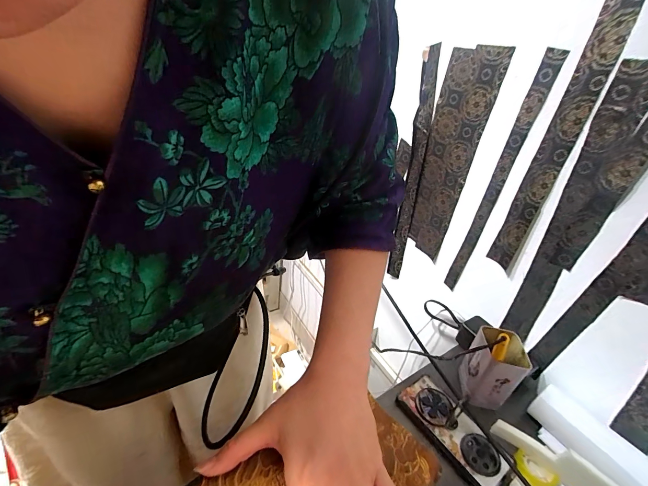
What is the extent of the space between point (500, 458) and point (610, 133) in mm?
476

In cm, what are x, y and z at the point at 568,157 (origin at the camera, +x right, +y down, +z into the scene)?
(36.3, -12.7, 46.6)

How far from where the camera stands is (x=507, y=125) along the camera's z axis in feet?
1.734

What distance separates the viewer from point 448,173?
2.092 ft

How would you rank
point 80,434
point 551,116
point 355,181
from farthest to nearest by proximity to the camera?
point 551,116 → point 80,434 → point 355,181

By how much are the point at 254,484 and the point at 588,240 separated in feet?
1.719

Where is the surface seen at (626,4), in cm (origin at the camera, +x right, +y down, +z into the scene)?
(37.8, -29.8, 39.2)

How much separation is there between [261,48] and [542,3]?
504 mm

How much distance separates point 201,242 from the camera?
224 mm

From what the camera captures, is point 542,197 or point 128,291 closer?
point 128,291

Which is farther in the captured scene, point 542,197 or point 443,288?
point 443,288

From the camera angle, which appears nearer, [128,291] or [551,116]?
[128,291]

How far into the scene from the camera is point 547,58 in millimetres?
462

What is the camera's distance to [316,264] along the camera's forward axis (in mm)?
1203

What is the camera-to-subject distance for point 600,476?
37.2 cm

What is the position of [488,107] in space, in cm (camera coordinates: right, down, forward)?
(28.7, -23.7, 54.7)

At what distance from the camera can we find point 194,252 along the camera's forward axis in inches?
8.87

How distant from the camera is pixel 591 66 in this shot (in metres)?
0.429

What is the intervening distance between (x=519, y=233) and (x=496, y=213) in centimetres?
5.3

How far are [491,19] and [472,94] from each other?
113 mm

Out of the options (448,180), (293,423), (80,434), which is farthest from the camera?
(448,180)

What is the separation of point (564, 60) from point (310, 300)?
1.062m

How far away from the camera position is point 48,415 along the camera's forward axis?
1.255 feet
